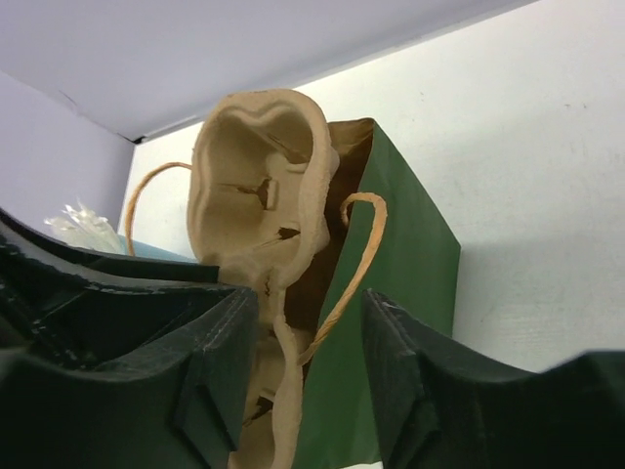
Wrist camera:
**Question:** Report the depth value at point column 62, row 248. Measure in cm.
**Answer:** 17.1 centimetres

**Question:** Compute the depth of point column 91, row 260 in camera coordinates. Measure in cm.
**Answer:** 17.8 centimetres

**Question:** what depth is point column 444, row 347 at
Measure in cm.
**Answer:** 8.6 centimetres

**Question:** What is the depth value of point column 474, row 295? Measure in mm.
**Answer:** 425 millimetres

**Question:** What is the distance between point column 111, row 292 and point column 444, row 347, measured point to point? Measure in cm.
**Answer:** 12.0 centimetres

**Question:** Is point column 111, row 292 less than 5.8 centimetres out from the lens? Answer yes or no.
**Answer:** no

